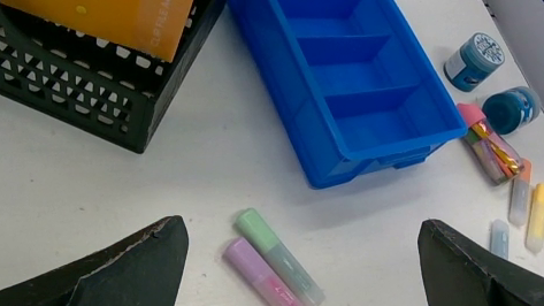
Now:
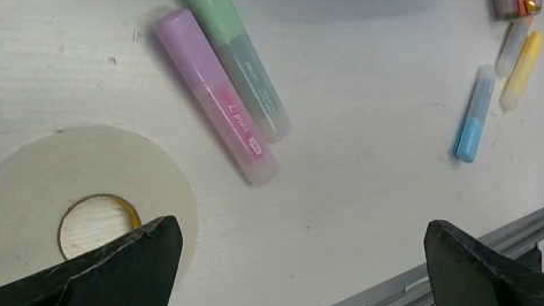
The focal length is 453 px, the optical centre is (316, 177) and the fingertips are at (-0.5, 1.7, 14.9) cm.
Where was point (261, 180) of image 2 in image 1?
out of view
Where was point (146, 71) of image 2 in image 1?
[224, 278]
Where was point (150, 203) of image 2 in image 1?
out of view
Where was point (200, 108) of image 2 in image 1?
[259, 294]
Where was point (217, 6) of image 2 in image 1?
[260, 231]
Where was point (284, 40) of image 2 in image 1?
[311, 242]
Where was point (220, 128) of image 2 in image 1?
[273, 304]
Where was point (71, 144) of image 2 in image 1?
out of view
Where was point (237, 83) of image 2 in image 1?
[281, 274]
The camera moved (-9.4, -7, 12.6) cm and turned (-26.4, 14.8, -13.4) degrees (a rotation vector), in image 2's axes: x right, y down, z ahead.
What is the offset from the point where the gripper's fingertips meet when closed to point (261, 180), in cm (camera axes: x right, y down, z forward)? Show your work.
In image 1: out of view, so can't triangulate
Depth by eye ≈ 30.1 cm
Right of the camera = (x − centre x) × depth ÷ focal length = (261 − 316) × 30.1 ÷ 453 = -3.7 cm
Down from the camera = (y − centre y) × depth ÷ focal length = (180 − 177) × 30.1 ÷ 453 = 0.2 cm
Offset = (right, down, depth) − fingertips = (-3.7, 0.2, 30.1) − (-0.5, 1.7, 14.9) = (-3.2, -1.5, 15.2) cm
Between the fingers? no
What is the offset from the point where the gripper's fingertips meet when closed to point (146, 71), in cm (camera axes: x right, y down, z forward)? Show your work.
In image 1: (224, 278)
Lens distortion: small
With the camera's turn undone = (224, 278) rotated by (26.4, -14.8, 13.4) degrees = (91, 23)
Disparity in x = 91 − 146 = -55 px
Pixels from centre = 91 − 316 = -225 px
Depth = (focal length × move right − pixels from centre × move ahead) ÷ disparity = (453 × (-9.4) − (-225) × 12.6) ÷ (-55) = (-4258.2 − (-2835)) ÷ (-55) = -1423.2 ÷ (-55) = 25.9 cm
Right of the camera = (x − centre x) × depth ÷ focal length = (146 − 316) × 25.9 ÷ 453 = -9.7 cm
Down from the camera = (y − centre y) × depth ÷ focal length = (71 − 177) × 25.9 ÷ 453 = -6.1 cm
Offset = (right, down, depth) − fingertips = (-9.7, -6.1, 25.9) − (-0.5, 1.7, 14.9) = (-9.2, -7.8, 11.0) cm
Between the fingers? no
